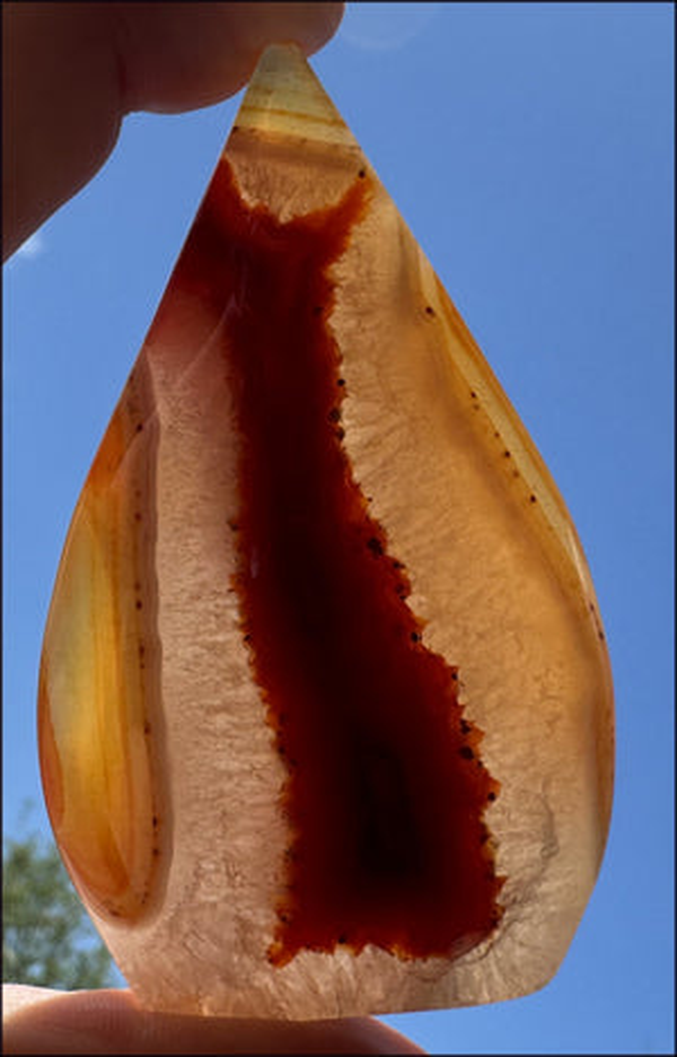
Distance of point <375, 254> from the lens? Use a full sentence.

From where the picture was taken, point <375, 254> is about 123 mm away.

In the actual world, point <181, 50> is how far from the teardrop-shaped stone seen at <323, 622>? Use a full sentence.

The teardrop-shaped stone seen at <323, 622> lies at a distance from point <181, 50> of about 48 mm.

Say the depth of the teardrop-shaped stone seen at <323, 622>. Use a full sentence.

Looking through the camera, the teardrop-shaped stone seen at <323, 622> is about 119 mm away.

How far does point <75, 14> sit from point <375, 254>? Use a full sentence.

The direct distance between point <375, 254> and point <75, 14> works out to 29 mm.

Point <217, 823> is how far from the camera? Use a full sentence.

In camera coordinates, point <217, 823> has a depth of 118 mm.

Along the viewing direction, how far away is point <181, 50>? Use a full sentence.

From the viewpoint of this photo, point <181, 50> is 126 mm away.

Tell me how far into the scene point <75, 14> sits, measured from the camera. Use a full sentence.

The distance between the lens and point <75, 14> is 119 mm.

